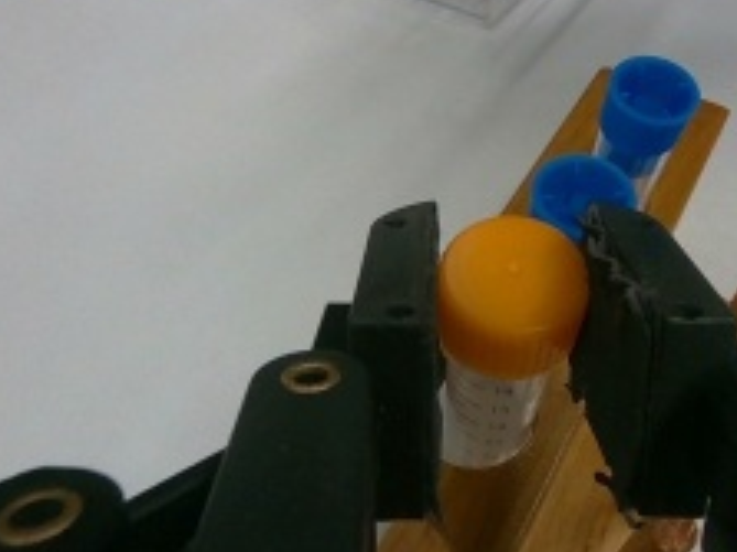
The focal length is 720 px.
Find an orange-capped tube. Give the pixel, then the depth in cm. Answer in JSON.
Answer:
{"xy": [507, 299], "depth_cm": 7.9}

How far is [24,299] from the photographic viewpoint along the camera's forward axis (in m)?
0.262

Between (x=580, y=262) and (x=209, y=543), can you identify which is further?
(x=580, y=262)

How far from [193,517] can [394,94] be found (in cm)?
26.6

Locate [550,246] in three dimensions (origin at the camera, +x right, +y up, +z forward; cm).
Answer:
(2.2, 0.4, 8.4)

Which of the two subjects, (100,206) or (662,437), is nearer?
(662,437)

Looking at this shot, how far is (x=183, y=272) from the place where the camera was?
0.865 feet

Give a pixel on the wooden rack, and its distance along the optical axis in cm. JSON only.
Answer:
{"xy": [520, 504], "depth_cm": 10.8}

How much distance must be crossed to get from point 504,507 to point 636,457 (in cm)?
3.9

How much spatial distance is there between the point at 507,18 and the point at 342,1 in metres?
0.084

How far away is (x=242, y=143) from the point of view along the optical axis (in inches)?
11.87

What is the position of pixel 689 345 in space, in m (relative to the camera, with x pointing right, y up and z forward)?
(0.032, -0.007, 0.068)

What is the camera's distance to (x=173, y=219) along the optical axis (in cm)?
27.9

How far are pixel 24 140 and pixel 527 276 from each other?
0.286m

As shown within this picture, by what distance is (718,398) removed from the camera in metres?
0.070

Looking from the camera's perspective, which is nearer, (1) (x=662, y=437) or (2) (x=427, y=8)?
(1) (x=662, y=437)

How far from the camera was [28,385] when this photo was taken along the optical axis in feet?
0.791

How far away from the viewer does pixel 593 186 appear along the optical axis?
95 millimetres

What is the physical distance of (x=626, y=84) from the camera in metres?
0.125
